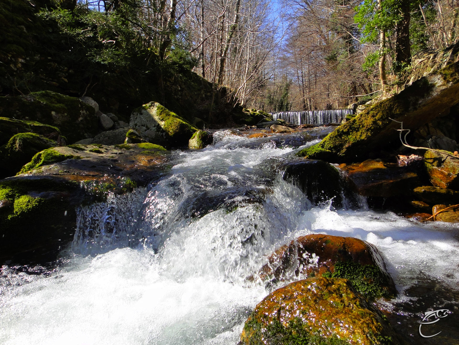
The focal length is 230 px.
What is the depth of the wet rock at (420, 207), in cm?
383.0
